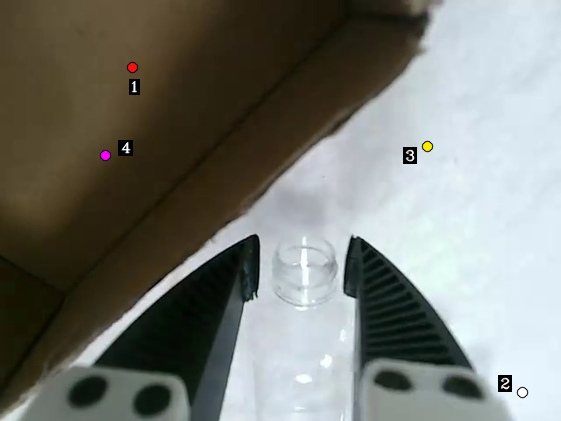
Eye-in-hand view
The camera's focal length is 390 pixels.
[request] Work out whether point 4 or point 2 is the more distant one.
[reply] Point 2
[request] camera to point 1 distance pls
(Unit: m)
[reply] Approximately 0.111 meters
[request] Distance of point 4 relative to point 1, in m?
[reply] Approximately 0.028 meters
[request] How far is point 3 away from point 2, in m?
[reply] Approximately 0.111 meters
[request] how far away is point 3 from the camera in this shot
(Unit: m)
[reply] Approximately 0.118 meters
